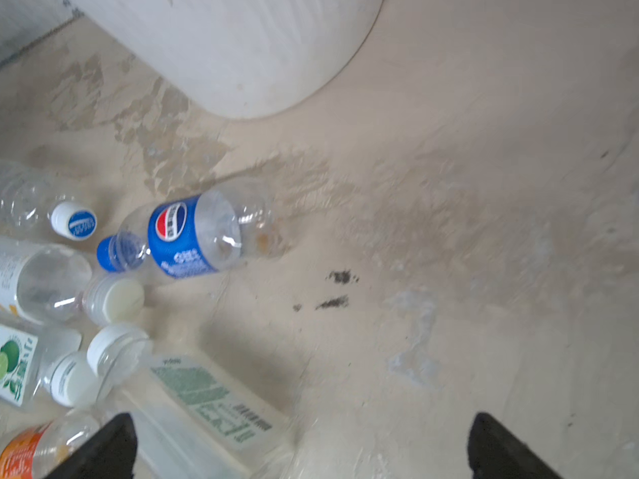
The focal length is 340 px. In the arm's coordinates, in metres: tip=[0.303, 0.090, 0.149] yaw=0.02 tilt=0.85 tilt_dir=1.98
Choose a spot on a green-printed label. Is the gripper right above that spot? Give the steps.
Green-printed label: at (208, 399)
Going straight down, the gripper lands at: (389, 400)
Error right in the image ≈ -0.110 m
Error up in the image ≈ -0.002 m
Image right, in the arm's axes = (cos(yaw), sin(yaw)) = (cos(0.02), sin(0.02)) = (1.000, 0.020)
Image up, in the arm's axes = (-sin(yaw), cos(yaw)) = (-0.020, 1.000)
Move = error right · image right + error up · image up = -0.110 · (1.000, 0.020) + (-0.002) · (-0.020, 1.000) = (-0.110, -0.004) m
New position = tip + move = (0.303, 0.090) + (-0.110, -0.004) = (0.193, 0.086) m
Distance to move = √((-0.110)² + (-0.004)²) = 0.110 m
Lined up (within 0.02 m)? 0.110 ≥ 0.02, so no
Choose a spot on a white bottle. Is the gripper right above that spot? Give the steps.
White bottle: at (12, 190)
Going straight down, the gripper lands at: (389, 400)
Error right in the image ≈ -0.325 m
Error up in the image ≈ 0.161 m
Image right, in the arm's axes = (cos(yaw), sin(yaw)) = (cos(0.02), sin(0.02)) = (1.000, 0.020)
Image up, in the arm's axes = (-sin(yaw), cos(yaw)) = (-0.020, 1.000)
Move = error right · image right + error up · image up = -0.325 · (1.000, 0.020) + 0.161 · (-0.020, 1.000) = (-0.328, 0.154) m
New position = tip + move = (0.303, 0.090) + (-0.328, 0.154) = (-0.025, 0.244) m
Distance to move = √((-0.328)² + 0.154²) = 0.362 m
Lined up (within 0.02 m)? 0.362 ≥ 0.02, so no
